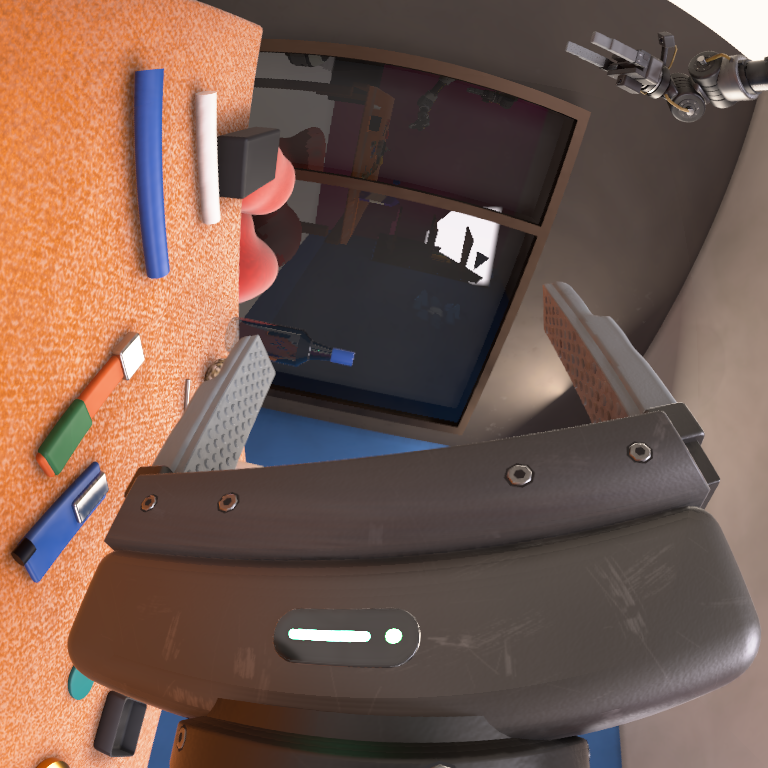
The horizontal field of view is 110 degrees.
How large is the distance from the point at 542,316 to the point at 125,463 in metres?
1.784

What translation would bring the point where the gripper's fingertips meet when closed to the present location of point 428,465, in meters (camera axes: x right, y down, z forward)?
(0.001, 0.034, -0.087)

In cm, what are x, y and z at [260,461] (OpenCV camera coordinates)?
(-64.7, 40.6, 200.2)

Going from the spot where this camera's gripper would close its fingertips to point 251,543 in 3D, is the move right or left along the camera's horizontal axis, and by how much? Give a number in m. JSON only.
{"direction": "left", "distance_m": 0.027}

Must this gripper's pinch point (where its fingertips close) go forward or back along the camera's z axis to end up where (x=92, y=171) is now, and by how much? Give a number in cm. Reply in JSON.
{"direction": "forward", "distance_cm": 8.8}

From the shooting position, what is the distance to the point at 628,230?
4.771 feet

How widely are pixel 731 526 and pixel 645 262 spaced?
1.213m

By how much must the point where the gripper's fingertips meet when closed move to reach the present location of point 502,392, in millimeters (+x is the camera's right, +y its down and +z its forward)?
(630, 66, 1931)

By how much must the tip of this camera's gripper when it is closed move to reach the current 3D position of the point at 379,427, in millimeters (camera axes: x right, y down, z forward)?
(-32, 274, 2166)

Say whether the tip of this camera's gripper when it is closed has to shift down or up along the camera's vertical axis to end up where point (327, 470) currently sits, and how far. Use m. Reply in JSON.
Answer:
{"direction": "down", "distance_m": 0.036}

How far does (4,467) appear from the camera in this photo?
205 mm

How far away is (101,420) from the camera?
34.6cm

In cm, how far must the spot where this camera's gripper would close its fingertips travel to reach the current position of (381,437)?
219.0

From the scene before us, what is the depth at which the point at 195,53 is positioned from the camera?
0.987 ft

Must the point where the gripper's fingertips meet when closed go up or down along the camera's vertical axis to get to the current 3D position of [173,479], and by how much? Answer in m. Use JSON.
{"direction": "down", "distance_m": 0.041}

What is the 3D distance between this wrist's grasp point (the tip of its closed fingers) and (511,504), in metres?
0.105

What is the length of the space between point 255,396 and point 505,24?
1661mm

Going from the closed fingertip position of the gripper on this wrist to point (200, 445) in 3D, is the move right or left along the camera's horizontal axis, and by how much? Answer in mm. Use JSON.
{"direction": "left", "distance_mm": 59}

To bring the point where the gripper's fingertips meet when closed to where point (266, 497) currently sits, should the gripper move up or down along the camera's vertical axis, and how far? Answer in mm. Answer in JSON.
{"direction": "down", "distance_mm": 41}

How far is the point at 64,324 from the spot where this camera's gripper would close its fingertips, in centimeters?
30.1
